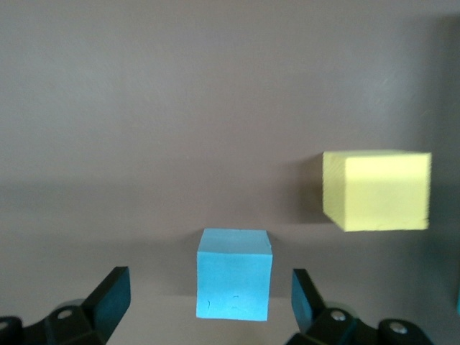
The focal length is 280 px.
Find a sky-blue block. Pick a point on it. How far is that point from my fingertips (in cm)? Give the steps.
Where the fingertips would meet: at (213, 274), depth ≈ 16.4 cm
Sky-blue block: at (233, 258), depth ≈ 22.1 cm
Forward = object depth − fingertip depth = 22.1 − 16.4 = 5.7 cm
Right of the fingertips ≈ 1.2 cm
Down from the fingertips ≈ 0.8 cm
Straight-line distance = √(forward² + right² + down²) = √(5.7² + 1.2² + 0.8²) = 5.9 cm
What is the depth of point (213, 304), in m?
0.227
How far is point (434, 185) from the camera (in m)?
0.267
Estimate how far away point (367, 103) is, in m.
0.256
